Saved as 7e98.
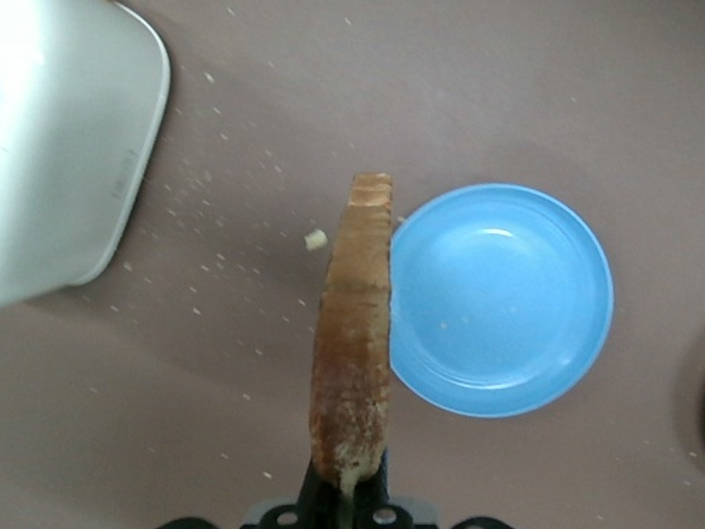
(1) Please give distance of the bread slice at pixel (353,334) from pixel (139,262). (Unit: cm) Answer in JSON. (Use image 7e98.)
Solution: {"result_cm": 39.5}
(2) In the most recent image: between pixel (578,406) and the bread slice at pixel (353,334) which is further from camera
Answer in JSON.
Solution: {"result": "pixel (578,406)"}
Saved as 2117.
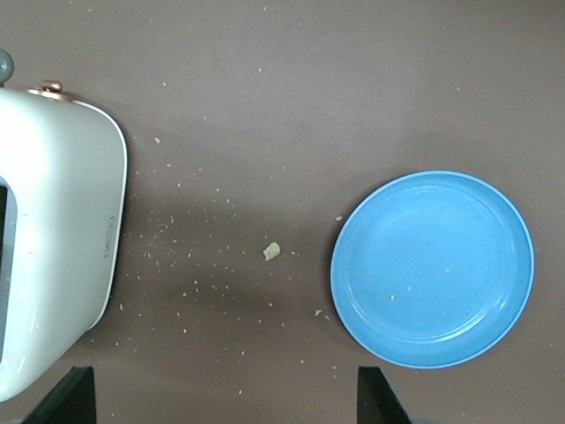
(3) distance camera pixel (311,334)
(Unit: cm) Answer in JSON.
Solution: {"result_cm": 47.2}
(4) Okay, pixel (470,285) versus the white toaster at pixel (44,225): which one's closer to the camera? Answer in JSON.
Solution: {"result": "white toaster at pixel (44,225)"}
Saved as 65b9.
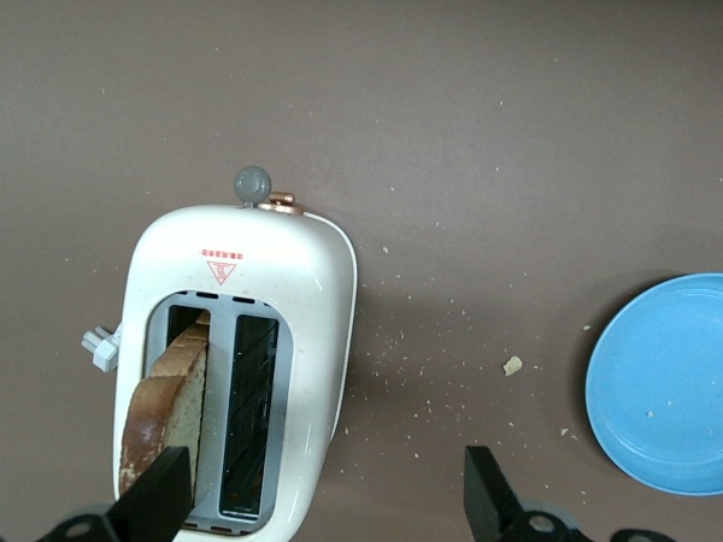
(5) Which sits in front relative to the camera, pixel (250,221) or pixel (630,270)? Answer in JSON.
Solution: {"result": "pixel (250,221)"}
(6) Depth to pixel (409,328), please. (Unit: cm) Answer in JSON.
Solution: {"result_cm": 43.2}
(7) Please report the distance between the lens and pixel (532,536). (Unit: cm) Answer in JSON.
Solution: {"result_cm": 9.8}
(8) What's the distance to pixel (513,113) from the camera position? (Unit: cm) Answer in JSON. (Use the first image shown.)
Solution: {"result_cm": 44.4}
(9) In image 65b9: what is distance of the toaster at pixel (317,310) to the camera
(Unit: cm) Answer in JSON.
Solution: {"result_cm": 27.0}
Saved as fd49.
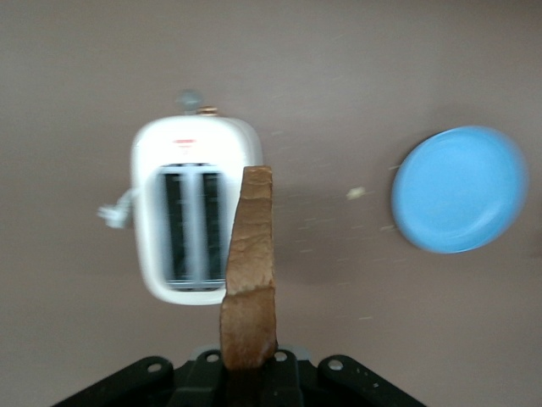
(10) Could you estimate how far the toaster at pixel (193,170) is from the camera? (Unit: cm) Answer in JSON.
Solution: {"result_cm": 35.8}
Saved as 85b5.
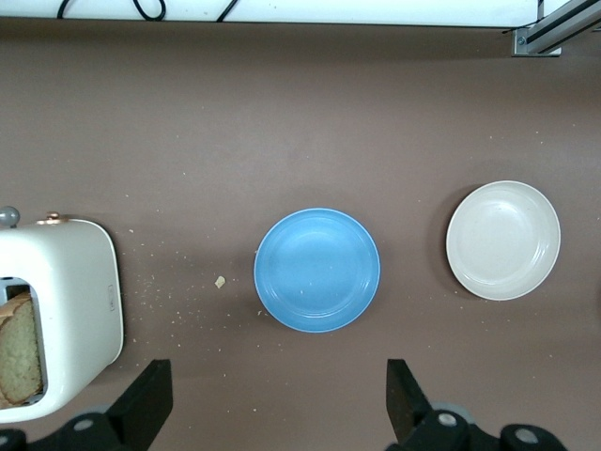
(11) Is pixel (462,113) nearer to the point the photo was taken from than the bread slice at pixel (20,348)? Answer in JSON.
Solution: {"result": false}
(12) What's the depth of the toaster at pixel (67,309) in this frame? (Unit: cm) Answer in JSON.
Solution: {"result_cm": 42.4}
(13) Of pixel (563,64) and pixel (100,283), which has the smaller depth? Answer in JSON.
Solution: {"result": "pixel (100,283)"}
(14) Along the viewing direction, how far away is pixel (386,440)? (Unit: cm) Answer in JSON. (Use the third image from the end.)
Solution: {"result_cm": 44.2}
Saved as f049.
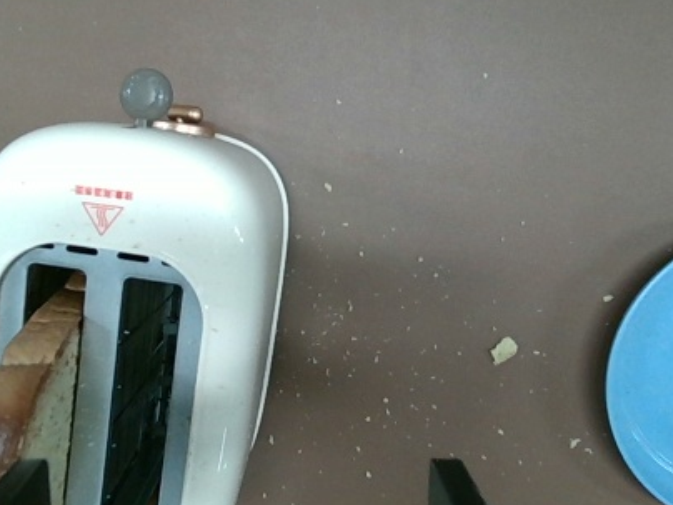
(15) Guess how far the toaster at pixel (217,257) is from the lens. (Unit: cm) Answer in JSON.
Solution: {"result_cm": 26.1}
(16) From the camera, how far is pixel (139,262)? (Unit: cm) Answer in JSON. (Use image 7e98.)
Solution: {"result_cm": 48.6}
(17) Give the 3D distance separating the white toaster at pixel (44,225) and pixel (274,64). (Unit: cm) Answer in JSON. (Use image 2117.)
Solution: {"result_cm": 25.9}
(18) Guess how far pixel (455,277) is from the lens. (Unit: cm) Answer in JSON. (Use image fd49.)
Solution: {"result_cm": 56.8}
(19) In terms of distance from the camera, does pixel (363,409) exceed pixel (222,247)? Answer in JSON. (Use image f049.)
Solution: {"result": true}
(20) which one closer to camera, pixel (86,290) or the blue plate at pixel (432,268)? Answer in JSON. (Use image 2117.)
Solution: {"result": "pixel (86,290)"}
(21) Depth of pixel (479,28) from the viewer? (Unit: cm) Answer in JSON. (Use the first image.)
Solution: {"result_cm": 43.4}
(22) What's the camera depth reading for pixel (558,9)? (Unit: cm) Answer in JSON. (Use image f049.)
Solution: {"result_cm": 41.0}
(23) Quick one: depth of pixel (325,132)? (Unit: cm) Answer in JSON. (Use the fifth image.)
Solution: {"result_cm": 58.0}
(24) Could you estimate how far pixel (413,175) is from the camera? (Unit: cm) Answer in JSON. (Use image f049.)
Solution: {"result_cm": 42.2}
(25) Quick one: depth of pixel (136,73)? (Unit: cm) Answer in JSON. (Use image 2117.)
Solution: {"result_cm": 42.5}
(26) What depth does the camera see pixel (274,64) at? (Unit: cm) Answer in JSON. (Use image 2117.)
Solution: {"result_cm": 43.2}
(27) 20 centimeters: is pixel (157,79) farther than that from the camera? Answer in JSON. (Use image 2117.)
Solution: {"result": true}
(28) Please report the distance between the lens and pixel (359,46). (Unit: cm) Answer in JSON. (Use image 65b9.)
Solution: {"result_cm": 41.2}
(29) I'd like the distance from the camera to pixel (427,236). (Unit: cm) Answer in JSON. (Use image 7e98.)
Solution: {"result_cm": 45.7}
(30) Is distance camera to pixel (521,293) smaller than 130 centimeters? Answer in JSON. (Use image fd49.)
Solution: {"result": true}
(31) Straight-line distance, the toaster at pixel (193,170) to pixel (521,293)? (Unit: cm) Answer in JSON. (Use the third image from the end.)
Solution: {"result_cm": 60.3}
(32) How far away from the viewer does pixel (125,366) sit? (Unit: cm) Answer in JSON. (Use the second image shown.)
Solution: {"result_cm": 46.6}
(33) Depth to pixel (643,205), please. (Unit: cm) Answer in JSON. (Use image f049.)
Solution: {"result_cm": 43.0}
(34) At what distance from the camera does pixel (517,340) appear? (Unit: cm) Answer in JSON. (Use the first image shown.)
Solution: {"result_cm": 47.1}
